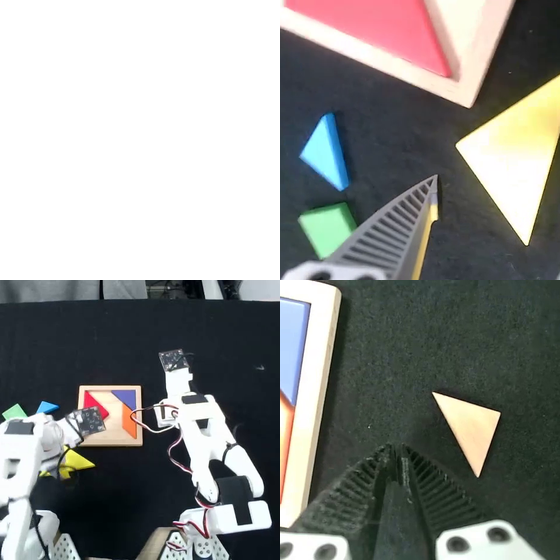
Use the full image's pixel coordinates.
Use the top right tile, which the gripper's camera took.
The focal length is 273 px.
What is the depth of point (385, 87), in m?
0.164
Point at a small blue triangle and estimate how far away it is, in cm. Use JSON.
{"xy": [326, 151], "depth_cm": 18.2}
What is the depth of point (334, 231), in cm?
20.4
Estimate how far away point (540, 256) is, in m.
0.169
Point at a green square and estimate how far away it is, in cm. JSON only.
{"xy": [326, 228], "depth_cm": 20.5}
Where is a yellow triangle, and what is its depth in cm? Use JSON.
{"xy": [523, 151], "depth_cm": 14.5}
